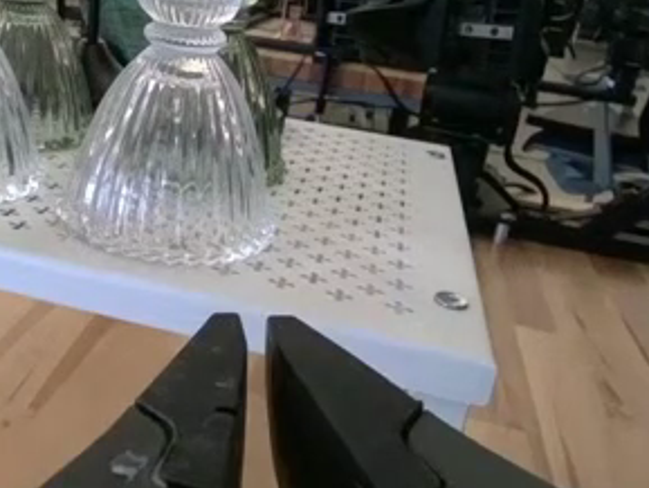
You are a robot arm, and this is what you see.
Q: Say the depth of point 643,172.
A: In camera coordinates, point 643,172 has a depth of 270.1 cm.
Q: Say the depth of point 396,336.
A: In camera coordinates, point 396,336 has a depth of 18.7 cm.
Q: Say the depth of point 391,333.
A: In camera coordinates, point 391,333 has a depth of 18.8 cm.
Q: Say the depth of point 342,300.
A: In camera coordinates, point 342,300 has a depth of 20.1 cm.
